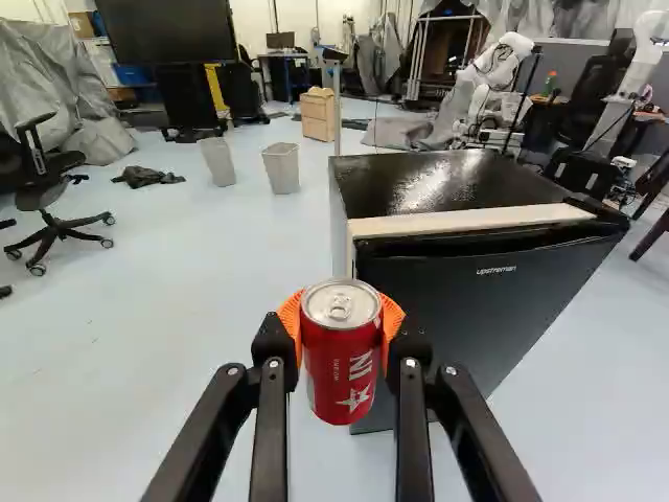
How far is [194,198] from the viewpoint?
2.28 meters

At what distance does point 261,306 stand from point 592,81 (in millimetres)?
2886

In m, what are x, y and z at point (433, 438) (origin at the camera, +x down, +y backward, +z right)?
(0.608, -0.850, 0.306)

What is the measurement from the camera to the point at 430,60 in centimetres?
456.2

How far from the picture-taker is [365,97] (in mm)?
6719

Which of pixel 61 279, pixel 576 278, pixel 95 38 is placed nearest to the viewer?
pixel 576 278

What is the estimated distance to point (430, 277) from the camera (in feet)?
1.35

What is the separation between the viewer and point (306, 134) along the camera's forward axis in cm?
382.6

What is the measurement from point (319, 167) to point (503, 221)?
2.72 m

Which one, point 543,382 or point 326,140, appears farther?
point 326,140

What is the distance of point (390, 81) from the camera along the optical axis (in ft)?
22.56

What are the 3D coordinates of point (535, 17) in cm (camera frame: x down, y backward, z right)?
(-269.0, -263.1, 211.4)

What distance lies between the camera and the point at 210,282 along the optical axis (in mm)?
1438

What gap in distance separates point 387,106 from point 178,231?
550.6 centimetres

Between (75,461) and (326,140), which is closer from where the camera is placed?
(75,461)

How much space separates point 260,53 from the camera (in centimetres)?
596.2

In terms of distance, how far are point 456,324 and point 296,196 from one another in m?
2.08

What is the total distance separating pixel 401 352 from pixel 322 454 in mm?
904

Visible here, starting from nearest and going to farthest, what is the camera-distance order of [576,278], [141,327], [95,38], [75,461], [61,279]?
[576,278] < [75,461] < [141,327] < [61,279] < [95,38]

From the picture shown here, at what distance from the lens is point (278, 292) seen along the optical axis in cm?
138.3

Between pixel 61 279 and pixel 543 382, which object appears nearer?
pixel 543 382

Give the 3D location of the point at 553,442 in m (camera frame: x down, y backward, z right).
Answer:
(0.626, -0.836, 0.722)

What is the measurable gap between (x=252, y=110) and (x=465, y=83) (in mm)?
3658
